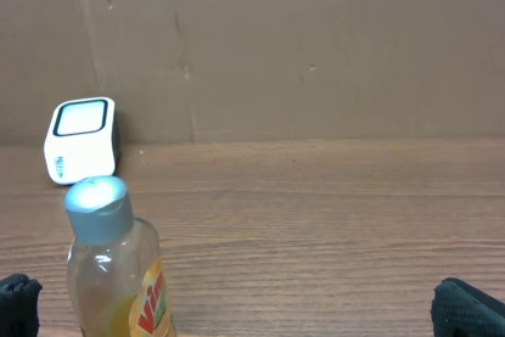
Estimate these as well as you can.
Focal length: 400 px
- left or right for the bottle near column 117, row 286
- left
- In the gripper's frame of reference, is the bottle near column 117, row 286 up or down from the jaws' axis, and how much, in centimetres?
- down 7.6 centimetres
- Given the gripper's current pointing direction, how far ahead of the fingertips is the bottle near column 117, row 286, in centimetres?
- 8.3 centimetres
